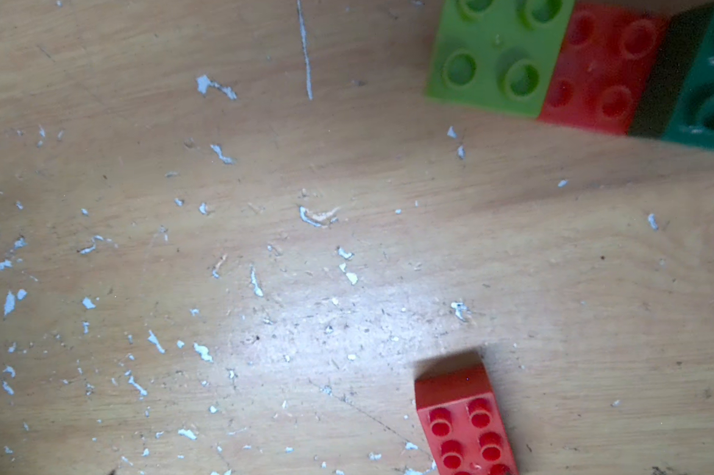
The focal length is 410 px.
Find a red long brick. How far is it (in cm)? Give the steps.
Location: (466, 444)
Opposite edges: (433, 459), (505, 434)
Span in the image = √((505 − 433)² + (459 − 434)²) = 76 px
Physical span ≈ 3.1 cm
Depth = focal length × physical span ÷ span in the image = 410 × 3.1 ÷ 76 = 16.7 cm
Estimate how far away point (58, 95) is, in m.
0.170
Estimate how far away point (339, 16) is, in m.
0.144
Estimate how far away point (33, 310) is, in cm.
20.7
